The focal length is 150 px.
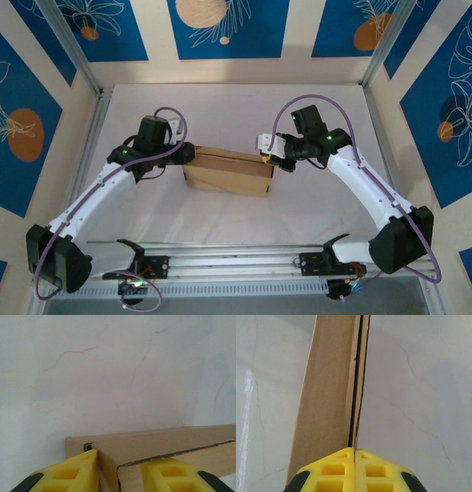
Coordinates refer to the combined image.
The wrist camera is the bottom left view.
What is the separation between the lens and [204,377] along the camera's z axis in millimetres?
429

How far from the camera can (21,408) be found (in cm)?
24.0

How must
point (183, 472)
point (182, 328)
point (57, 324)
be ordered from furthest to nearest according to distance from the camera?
point (182, 328) > point (57, 324) > point (183, 472)

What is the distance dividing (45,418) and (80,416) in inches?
2.32

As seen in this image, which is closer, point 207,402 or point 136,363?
point 136,363

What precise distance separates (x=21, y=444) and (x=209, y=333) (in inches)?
23.97

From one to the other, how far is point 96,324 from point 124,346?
81mm

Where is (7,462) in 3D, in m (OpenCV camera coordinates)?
(-0.168, 0.091, 0.218)

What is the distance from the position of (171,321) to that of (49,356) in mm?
358

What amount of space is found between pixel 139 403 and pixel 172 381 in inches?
4.73

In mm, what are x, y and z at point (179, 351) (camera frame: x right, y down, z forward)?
(173, -147, 409)

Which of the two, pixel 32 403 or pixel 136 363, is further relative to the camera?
pixel 136 363

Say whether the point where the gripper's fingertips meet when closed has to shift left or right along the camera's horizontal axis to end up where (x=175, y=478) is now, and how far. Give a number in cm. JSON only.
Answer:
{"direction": "right", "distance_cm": 2.2}

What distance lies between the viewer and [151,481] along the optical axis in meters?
0.06

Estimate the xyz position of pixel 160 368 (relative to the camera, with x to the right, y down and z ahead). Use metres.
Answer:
(0.107, -0.089, 0.370)

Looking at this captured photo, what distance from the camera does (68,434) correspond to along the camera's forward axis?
0.26 metres

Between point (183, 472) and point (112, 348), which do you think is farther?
point (112, 348)

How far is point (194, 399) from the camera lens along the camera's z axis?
393mm

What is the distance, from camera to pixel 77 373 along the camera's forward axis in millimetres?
288

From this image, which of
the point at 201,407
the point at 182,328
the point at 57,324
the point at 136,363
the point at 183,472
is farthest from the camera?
the point at 182,328

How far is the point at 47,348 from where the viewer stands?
0.28 meters

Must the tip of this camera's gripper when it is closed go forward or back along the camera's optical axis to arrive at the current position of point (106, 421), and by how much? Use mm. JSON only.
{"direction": "forward", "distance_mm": 196}

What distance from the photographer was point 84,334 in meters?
0.31

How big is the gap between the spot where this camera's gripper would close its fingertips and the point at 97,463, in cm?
1.6

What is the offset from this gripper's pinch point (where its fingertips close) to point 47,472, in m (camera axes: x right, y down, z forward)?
(-0.033, -0.003, -0.028)

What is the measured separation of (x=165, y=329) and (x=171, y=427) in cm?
27.5

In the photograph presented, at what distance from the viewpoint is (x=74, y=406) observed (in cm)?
27.3
